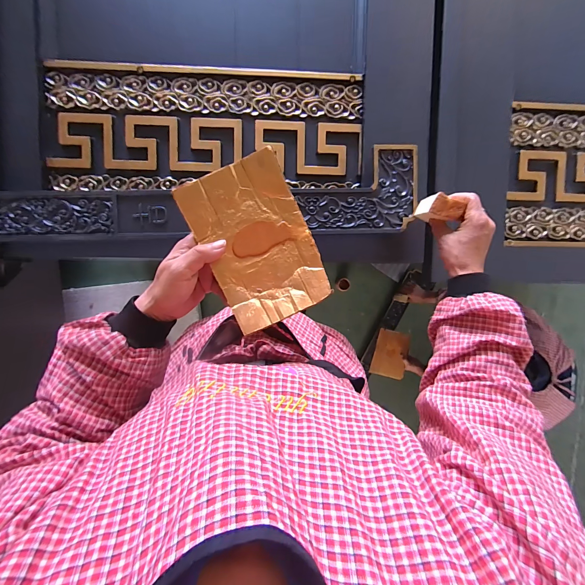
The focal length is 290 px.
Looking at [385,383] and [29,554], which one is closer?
[29,554]

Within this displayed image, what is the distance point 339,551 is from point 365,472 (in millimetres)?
59

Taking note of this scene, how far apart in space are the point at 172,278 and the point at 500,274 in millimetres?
1458

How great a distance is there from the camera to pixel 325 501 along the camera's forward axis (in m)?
0.191

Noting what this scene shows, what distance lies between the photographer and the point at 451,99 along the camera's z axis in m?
0.506

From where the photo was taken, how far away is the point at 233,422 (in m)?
0.199

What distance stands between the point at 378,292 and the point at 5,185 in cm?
116.1

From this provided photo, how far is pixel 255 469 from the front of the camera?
17.0 cm

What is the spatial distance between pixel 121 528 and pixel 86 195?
45.4 cm

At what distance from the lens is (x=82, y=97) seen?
498 mm

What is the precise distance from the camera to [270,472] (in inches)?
6.82

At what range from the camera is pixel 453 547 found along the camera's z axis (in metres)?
0.179

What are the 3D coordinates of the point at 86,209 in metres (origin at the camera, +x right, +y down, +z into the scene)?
(-0.321, -0.130, 0.449)

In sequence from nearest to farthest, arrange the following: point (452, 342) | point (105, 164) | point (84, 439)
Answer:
1. point (84, 439)
2. point (452, 342)
3. point (105, 164)

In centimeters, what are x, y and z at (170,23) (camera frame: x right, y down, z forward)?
(-21.9, -48.0, 51.4)

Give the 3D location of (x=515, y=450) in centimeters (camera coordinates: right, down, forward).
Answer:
(21.1, 14.9, 27.2)

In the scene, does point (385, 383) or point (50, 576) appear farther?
point (385, 383)

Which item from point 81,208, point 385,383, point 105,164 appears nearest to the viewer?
point 81,208

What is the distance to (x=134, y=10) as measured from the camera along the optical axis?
50.9 cm

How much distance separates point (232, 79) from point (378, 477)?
2.027 ft

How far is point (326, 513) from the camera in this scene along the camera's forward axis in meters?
0.186

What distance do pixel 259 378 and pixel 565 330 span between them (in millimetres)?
1650
